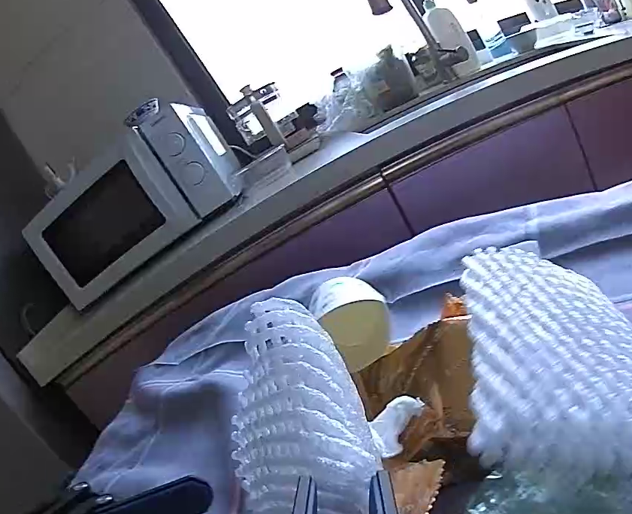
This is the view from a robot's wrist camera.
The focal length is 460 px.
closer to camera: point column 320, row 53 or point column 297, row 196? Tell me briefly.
Point column 297, row 196, it seems.
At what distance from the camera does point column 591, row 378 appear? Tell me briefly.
Estimated at 4.4 inches.
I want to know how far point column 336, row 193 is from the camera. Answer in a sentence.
Point column 336, row 193 sits about 28.4 inches away.
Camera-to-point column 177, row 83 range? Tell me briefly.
Depth: 47.3 inches.
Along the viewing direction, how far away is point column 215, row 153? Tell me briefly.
Around 39.3 inches.
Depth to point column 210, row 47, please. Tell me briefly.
Estimated at 50.9 inches.
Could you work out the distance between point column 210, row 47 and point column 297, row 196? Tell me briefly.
Around 33.6 inches.
